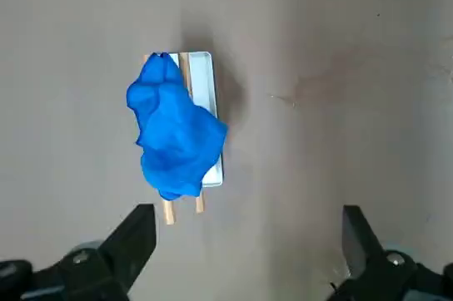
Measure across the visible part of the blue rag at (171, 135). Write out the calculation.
Physical size: about 15.2 cm
Opposite edges: (131, 85), (203, 174)
Size in the image = sqrt((203 - 131)^2 + (174 - 85)^2) = 114 px
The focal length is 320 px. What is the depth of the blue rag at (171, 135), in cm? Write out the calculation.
Distance from the camera = focal length * physical size / size in the image = 320 * 15.2 / 114 = 42.7 cm
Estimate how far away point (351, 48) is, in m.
0.562
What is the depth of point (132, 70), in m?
0.552
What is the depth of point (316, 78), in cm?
56.8
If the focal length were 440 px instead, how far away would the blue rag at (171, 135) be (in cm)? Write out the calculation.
Distance from the camera = focal length * physical size / size in the image = 440 * 15.2 / 114 = 58.7 cm
